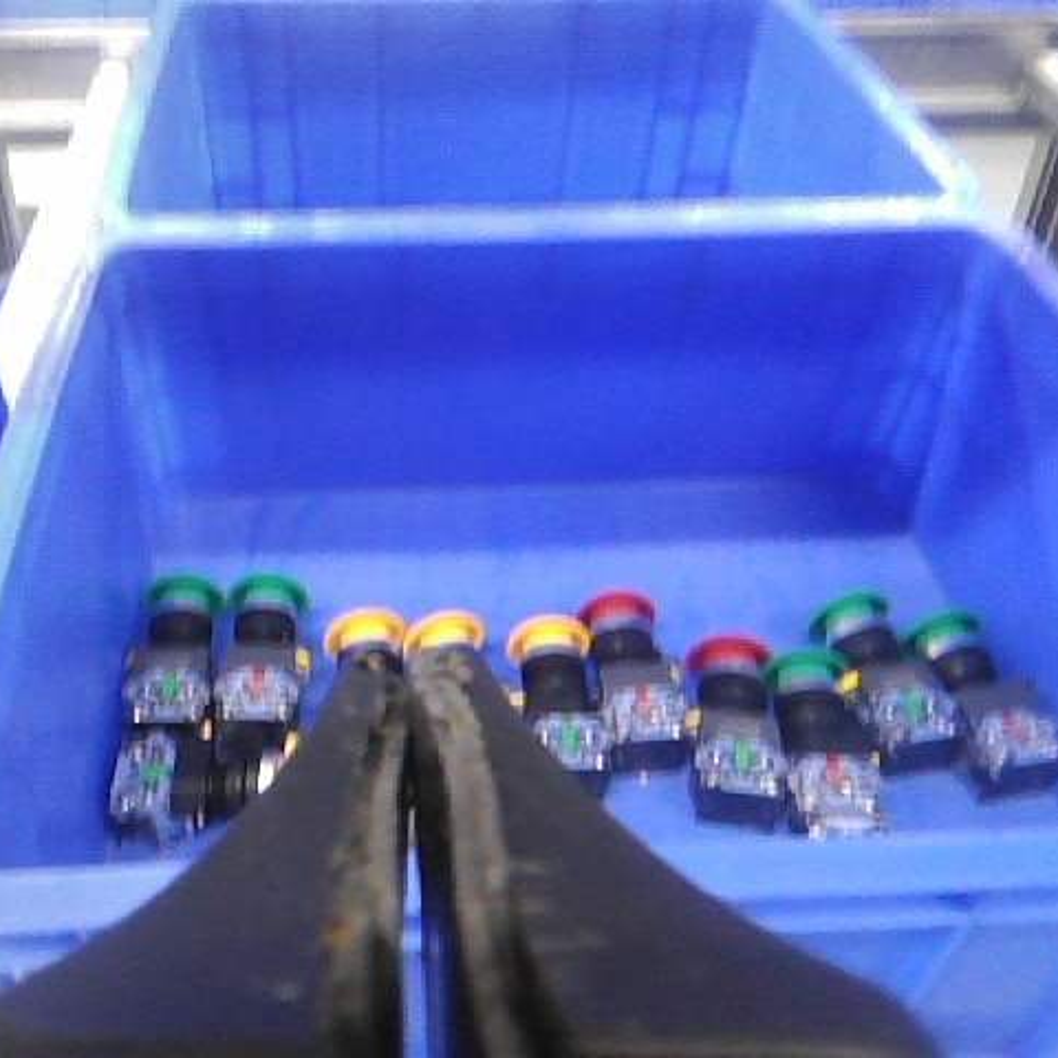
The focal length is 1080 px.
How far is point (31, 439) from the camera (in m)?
0.39
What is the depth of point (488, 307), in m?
0.52
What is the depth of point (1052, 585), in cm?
45.9
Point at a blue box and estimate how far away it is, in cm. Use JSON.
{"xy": [267, 104], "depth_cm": 77.7}
